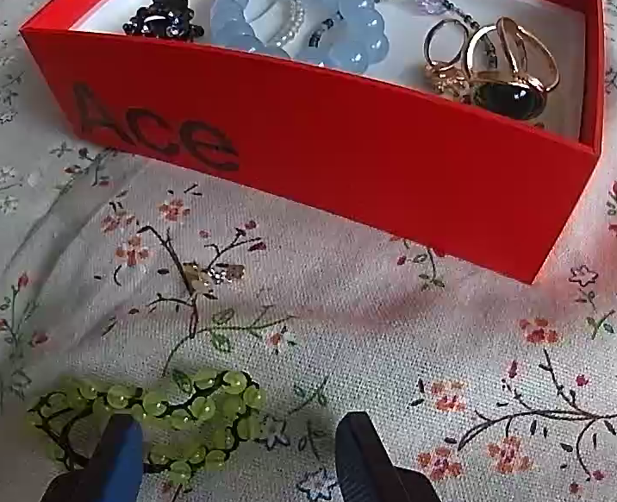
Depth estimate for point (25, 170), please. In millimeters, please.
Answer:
roughly 196 millimeters
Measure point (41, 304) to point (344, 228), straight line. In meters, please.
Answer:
roughly 0.100 meters
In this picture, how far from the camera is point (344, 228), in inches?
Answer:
roughly 6.4 inches
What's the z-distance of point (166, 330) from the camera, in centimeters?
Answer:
roughly 13.7 centimeters
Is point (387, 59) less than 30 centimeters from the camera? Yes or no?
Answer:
yes
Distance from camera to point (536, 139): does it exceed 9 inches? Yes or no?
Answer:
no
